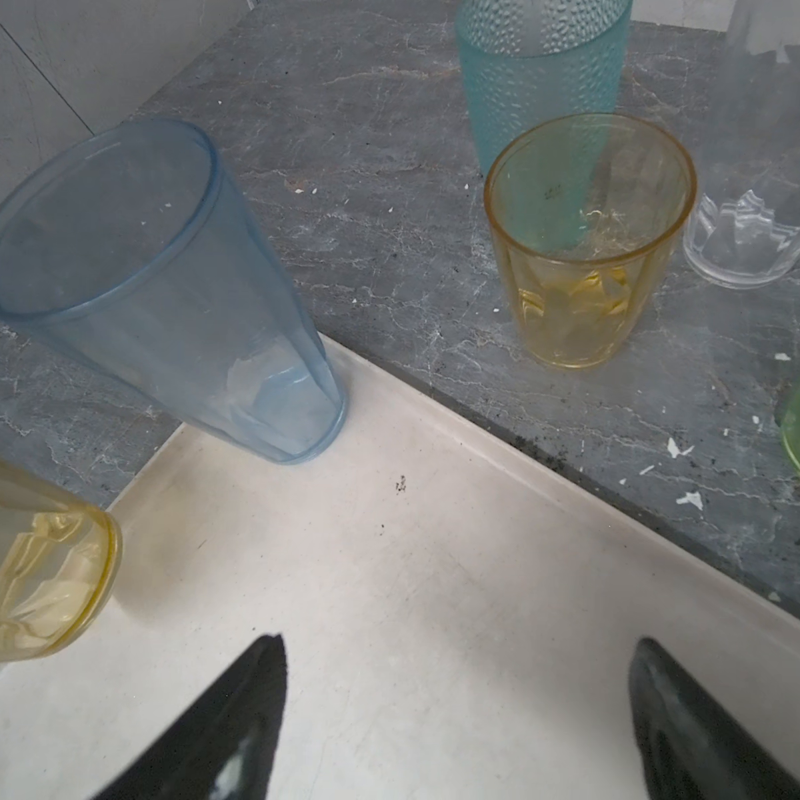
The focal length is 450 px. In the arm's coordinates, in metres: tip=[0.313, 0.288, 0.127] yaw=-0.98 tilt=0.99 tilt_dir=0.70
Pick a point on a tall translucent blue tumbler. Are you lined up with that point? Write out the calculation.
Tall translucent blue tumbler: at (566, 68)
Going straight down, the gripper lands at: (493, 663)
Offset right in the image ≈ 0.049 m
Offset up in the image ≈ 0.203 m
Image right, in the arm's axes = (cos(yaw), sin(yaw)) = (cos(-0.98), sin(-0.98)) = (0.557, -0.830)
Image up, in the arm's axes = (-sin(yaw), cos(yaw)) = (0.830, 0.557)
Move = offset right × image right + offset up × image up = 0.049 × (0.557, -0.830) + 0.203 × (0.830, 0.557) = (0.196, 0.072) m
Goal = tip + move = (0.313, 0.288) + (0.196, 0.072) = (0.509, 0.360) m
Distance to move = √(0.196² + 0.072²) = 0.209 m
Lined up (within 0.02 m)? 0.209 ≥ 0.02, so no
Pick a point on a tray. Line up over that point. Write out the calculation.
Tray: at (464, 593)
Going straight down, the gripper lands at: (493, 663)
Offset right in the image ≈ -0.012 m
Offset up in the image ≈ 0.026 m
Image right, in the arm's axes = (cos(yaw), sin(yaw)) = (cos(-0.98), sin(-0.98)) = (0.557, -0.830)
Image up, in the arm's axes = (-sin(yaw), cos(yaw)) = (0.830, 0.557)
Move = offset right × image right + offset up × image up = -0.012 × (0.557, -0.830) + 0.026 × (0.830, 0.557) = (0.015, 0.024) m
Goal = tip + move = (0.313, 0.288) + (0.015, 0.024) = (0.328, 0.312) m
Distance to move = √(0.015² + 0.024²) = 0.028 m
Lined up to begin with (within 0.02 m)? 0.028 ≥ 0.02, so no
